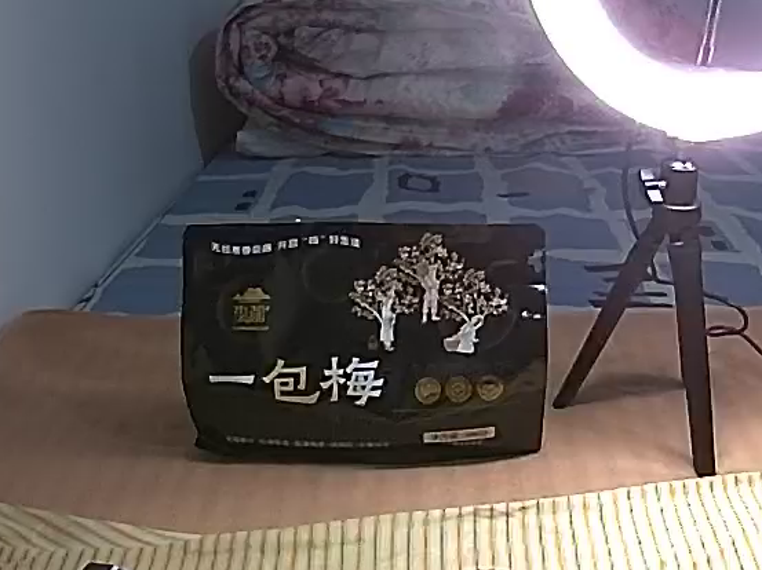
Looking through the camera, how would the tripod at pixel (673, 192) have to move, left/right, up/down and forward/back, to end up at the black bag at pixel (328, 342)? Measure in centimeters. A rough figure will do.
=> left by 21; down by 9; forward by 1
Is the black bag at pixel (328, 342) over 30 centimetres across?
=> No.
